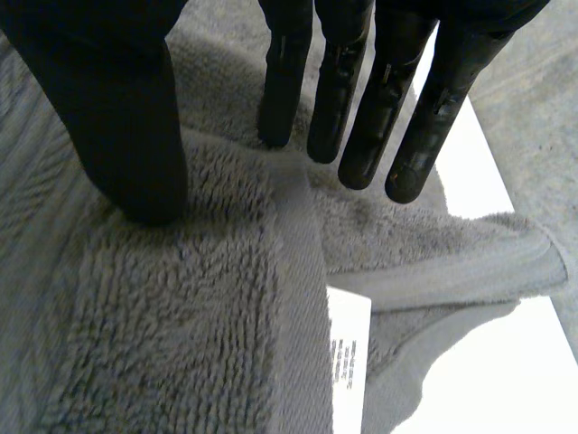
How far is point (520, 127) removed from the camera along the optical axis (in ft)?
1.604

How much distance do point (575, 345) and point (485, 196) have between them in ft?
0.718

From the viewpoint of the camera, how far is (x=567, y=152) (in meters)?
0.452

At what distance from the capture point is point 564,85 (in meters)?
0.456

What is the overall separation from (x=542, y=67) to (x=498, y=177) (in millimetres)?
156

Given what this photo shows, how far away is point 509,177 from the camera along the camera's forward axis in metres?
0.497

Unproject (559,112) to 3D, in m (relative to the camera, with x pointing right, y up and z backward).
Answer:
(0.356, 0.132, -0.459)

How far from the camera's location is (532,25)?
481 millimetres

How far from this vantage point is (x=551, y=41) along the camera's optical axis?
1.529 feet

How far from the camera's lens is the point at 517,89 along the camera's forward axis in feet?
1.616

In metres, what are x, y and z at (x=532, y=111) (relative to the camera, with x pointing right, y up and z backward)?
(0.336, 0.139, -0.480)

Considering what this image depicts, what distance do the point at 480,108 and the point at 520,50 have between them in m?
0.087

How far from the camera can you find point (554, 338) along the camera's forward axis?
40.4cm

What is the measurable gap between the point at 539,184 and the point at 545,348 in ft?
0.713

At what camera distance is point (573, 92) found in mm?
449

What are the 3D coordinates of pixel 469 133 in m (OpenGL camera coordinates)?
(0.244, 0.107, -0.470)
